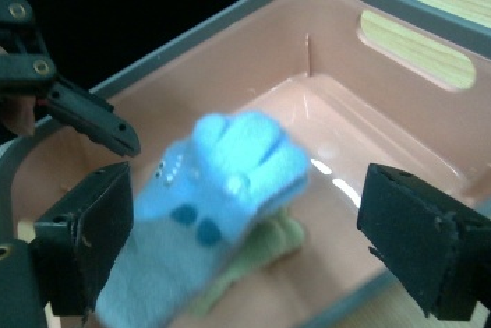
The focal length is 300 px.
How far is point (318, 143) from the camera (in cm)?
23.6
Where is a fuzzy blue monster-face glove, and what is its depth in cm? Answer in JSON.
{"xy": [232, 173], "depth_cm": 15.4}
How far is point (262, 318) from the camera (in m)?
0.182
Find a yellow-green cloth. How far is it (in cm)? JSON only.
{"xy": [276, 235], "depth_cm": 16.9}
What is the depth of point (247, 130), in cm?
16.4
